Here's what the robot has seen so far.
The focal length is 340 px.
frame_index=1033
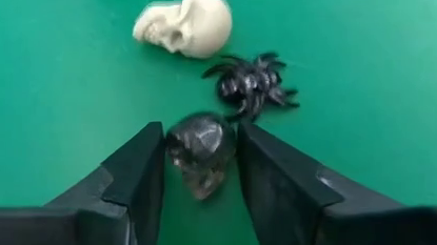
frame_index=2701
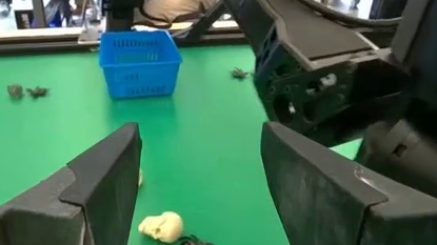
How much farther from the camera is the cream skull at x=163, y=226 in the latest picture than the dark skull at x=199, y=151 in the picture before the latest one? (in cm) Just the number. 17
